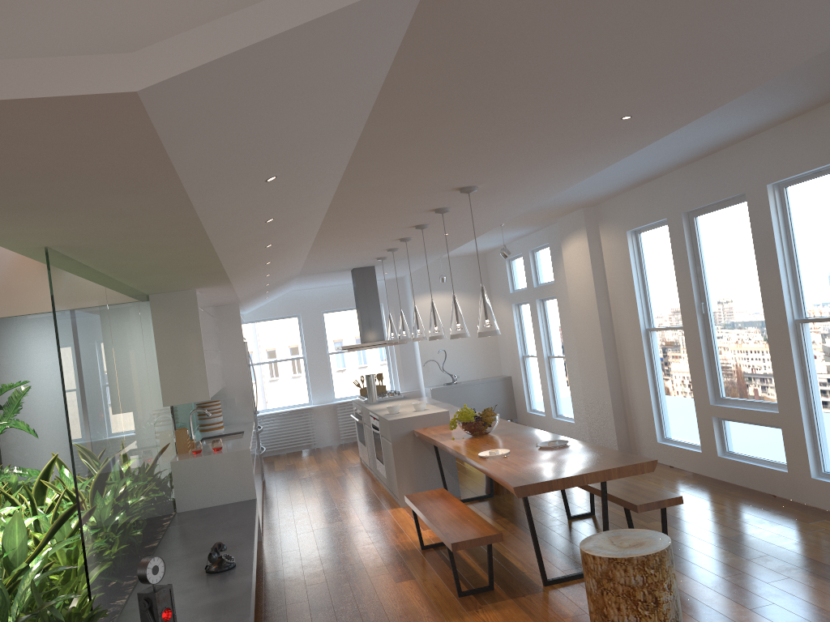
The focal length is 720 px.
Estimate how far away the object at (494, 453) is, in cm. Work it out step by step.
Edge pixels: (478, 455), (509, 451)
Actual size ≈ 22.3 cm
Size in pixels = √((509 − 478)² + (455 − 451)²) = 31 px
Distance from the camera = focal length × actual size ÷ size in pixels = 720 × 22.3 ÷ 31 = 517.9 cm
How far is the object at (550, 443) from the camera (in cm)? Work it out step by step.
Edge pixels: (537, 446), (568, 443)
Actual size ≈ 22.3 cm
Size in pixels = √((568 − 537)² + (446 − 443)²) = 31 px
Distance from the camera = focal length × actual size ÷ size in pixels = 720 × 22.3 ÷ 31 = 517.9 cm
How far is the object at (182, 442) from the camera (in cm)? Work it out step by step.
Edge pixels: (181, 427), (184, 453)
Actual size ≈ 24.3 cm
Size in pixels = √((184 − 181)² + (453 − 427)²) = 26 px
Distance from the camera = focal length × actual size ÷ size in pixels = 720 × 24.3 ÷ 26 = 672.9 cm
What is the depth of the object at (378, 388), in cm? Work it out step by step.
Edge pixels: (359, 391), (386, 390)
Actual size ≈ 36.2 cm
Size in pixels = √((386 − 359)² + (391 − 390)²) = 27 px
Distance from the camera = focal length × actual size ÷ size in pixels = 720 × 36.2 ÷ 27 = 965.3 cm
